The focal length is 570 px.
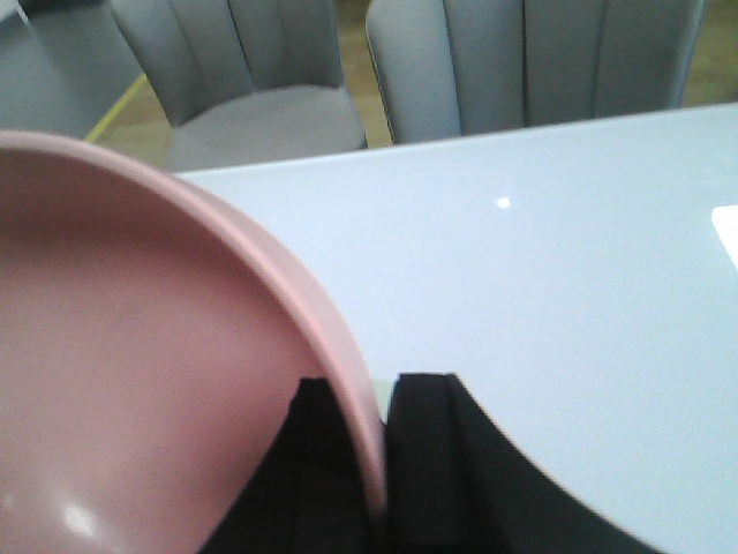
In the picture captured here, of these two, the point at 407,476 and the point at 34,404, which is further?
the point at 34,404

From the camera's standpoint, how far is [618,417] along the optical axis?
1.082ft

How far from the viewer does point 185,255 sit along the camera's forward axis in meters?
0.129

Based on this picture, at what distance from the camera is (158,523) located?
14.4 centimetres

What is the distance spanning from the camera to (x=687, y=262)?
0.402m

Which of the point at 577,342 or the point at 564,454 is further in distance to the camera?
the point at 577,342

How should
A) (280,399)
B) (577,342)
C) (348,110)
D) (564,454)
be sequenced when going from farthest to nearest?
1. (348,110)
2. (577,342)
3. (564,454)
4. (280,399)

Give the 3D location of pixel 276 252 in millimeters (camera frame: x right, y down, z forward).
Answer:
(-16, -2, 101)

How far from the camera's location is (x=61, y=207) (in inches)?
4.85

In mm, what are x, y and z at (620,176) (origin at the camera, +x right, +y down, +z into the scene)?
(215, -74, 483)

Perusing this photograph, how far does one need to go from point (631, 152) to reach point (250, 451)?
18.47 inches

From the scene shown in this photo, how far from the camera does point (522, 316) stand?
0.395 meters

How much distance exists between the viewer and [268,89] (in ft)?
4.841

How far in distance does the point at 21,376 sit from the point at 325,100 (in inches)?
50.36

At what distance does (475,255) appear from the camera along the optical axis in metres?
0.447

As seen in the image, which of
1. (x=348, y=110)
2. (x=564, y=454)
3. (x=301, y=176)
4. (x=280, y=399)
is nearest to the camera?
(x=280, y=399)

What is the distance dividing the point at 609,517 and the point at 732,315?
0.162 m

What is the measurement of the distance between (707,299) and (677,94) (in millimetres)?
597

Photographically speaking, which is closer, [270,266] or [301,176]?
[270,266]

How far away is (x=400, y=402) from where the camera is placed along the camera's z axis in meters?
0.100

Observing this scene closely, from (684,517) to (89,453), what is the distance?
0.280 m

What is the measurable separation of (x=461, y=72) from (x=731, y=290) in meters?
0.690

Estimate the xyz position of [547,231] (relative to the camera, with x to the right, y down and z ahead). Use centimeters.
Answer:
(14.4, -2.6, 45.1)
